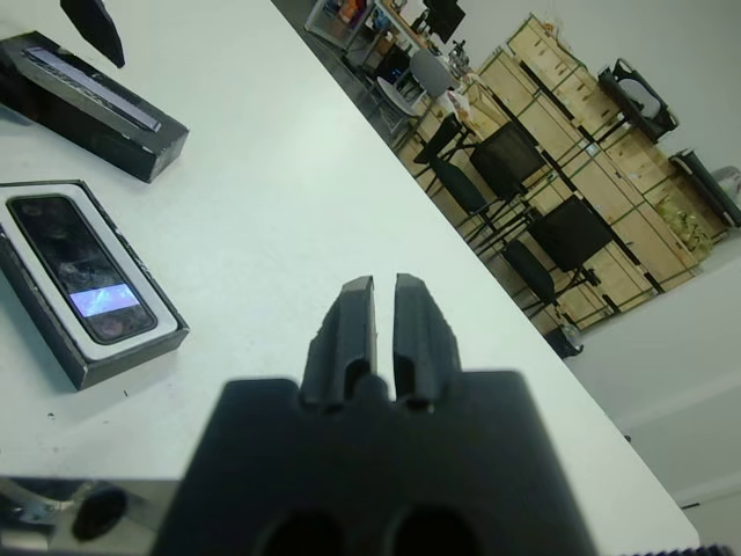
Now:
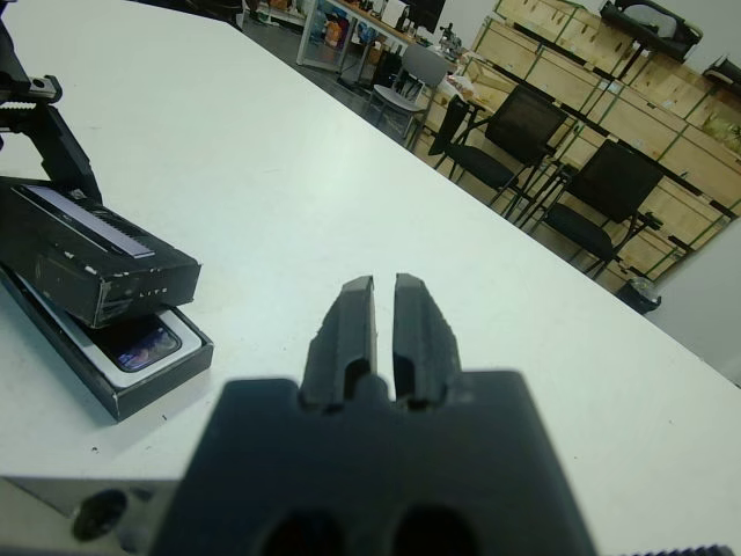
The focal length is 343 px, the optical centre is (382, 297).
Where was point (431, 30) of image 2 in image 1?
[444, 40]
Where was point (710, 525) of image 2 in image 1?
out of view
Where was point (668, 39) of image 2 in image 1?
[649, 119]
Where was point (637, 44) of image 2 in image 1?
[621, 115]
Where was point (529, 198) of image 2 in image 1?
[494, 229]
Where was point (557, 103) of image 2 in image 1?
[539, 148]
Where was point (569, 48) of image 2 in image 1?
[563, 100]
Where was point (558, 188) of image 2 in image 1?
[521, 226]
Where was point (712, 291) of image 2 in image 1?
[627, 351]
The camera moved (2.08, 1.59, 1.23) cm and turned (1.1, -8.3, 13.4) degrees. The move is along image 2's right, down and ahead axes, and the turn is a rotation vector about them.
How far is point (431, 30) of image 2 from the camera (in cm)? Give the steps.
Match in image 1: (444, 40)
Lens distortion: small
With the camera's turn undone = (444, 40) rotated by (-1.1, 8.3, -13.4) degrees = (433, 31)
Shift in x = 433 - 431 = 2 px, too small to triangulate
Depth: about 313.1 cm
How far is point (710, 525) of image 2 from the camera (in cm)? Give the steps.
Match in image 1: out of view, so can't triangulate
Depth: about 27.0 cm
